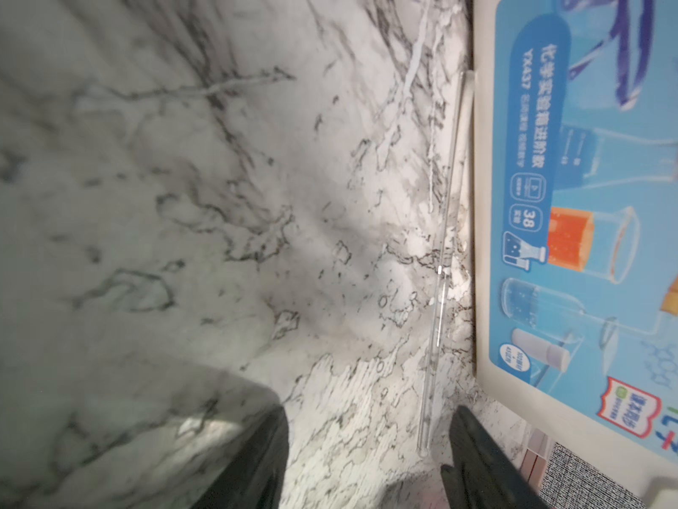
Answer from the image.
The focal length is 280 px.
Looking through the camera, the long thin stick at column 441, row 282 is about 5.9 in away.
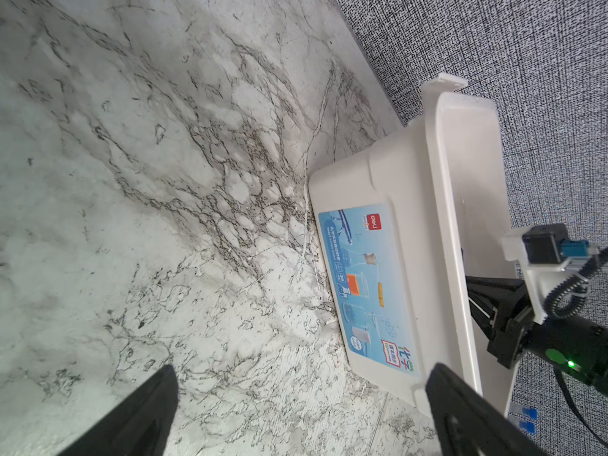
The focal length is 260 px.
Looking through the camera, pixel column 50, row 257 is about 6.6 in away.
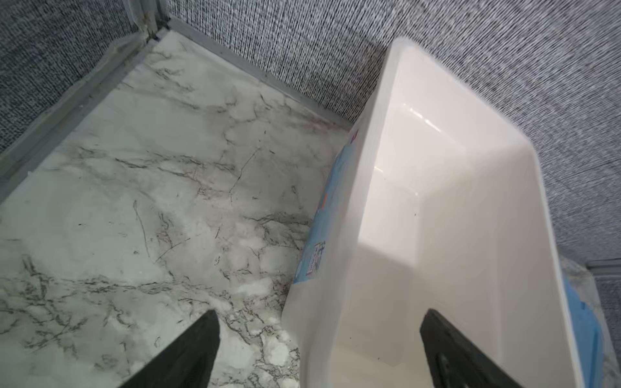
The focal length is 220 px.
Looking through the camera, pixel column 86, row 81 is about 11.8 in away.
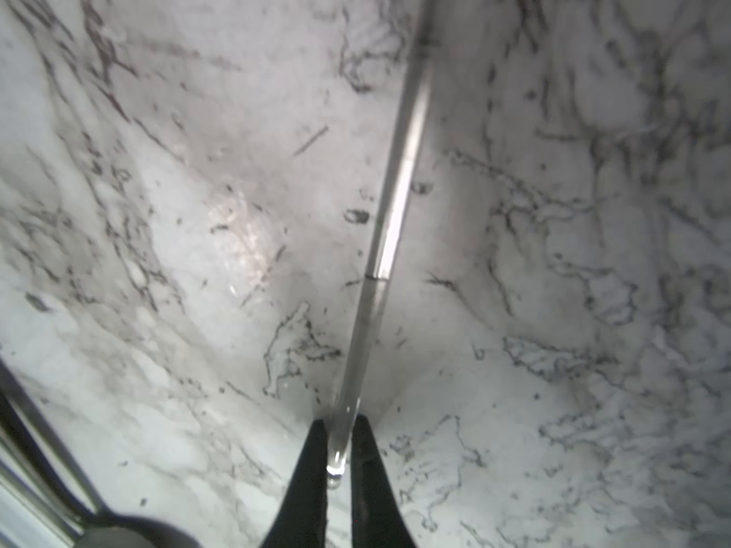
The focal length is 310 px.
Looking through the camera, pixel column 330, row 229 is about 3.1 in away.
